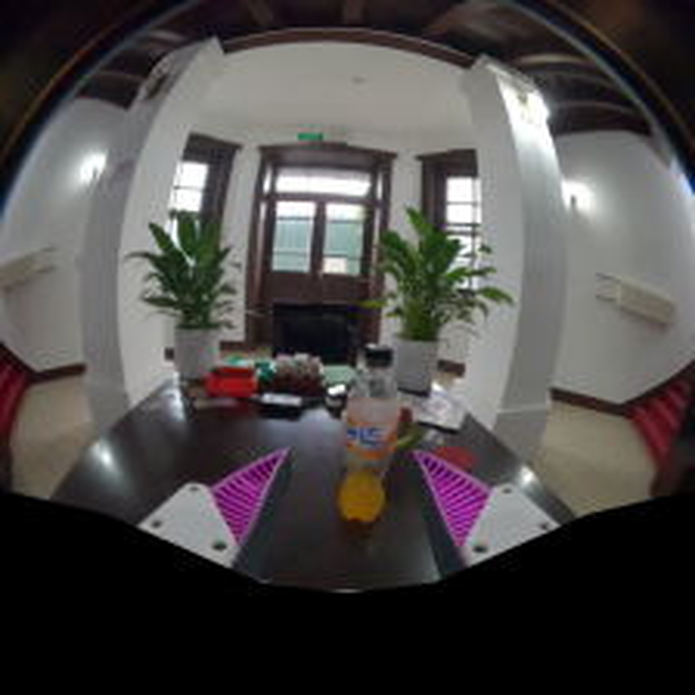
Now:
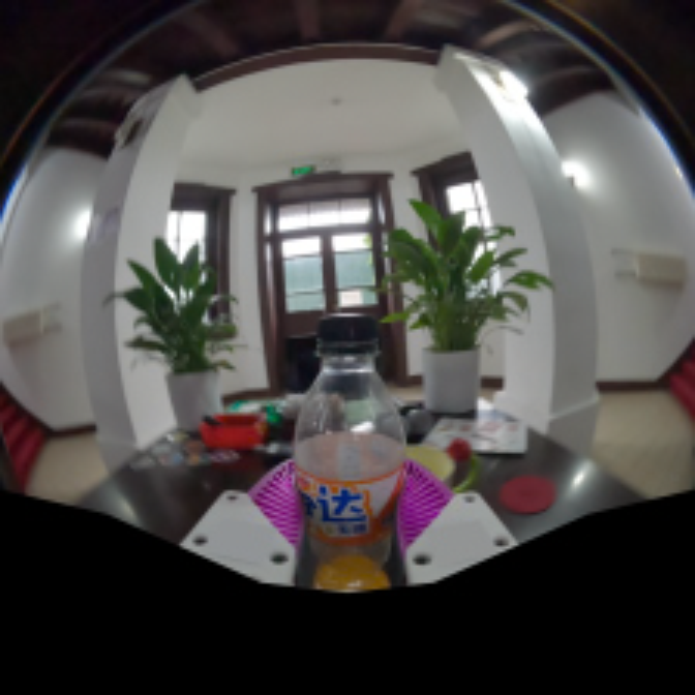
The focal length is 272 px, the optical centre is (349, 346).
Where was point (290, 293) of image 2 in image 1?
[276, 251]
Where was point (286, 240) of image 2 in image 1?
[282, 201]
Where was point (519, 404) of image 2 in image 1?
[474, 394]
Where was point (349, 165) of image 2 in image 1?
[356, 140]
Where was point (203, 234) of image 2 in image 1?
[202, 184]
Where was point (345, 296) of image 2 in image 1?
[330, 262]
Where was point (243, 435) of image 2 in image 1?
[241, 386]
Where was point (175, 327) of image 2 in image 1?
[189, 288]
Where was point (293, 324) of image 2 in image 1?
[275, 282]
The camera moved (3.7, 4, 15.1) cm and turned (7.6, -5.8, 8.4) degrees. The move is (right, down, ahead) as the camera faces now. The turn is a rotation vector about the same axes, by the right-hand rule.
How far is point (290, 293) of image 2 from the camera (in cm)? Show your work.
In image 1: (276, 251)
Lens distortion: small
Without the rotation = (276, 251) rotated by (-7.6, 5.8, -8.4) degrees = (297, 300)
Disparity in x = 297 − 290 = 7 px, too small to triangulate
Depth by eye ≈ 394.1 cm
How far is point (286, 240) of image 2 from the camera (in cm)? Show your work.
In image 1: (282, 201)
Lens distortion: too large to triangulate
Depth by eye ≈ 382.4 cm
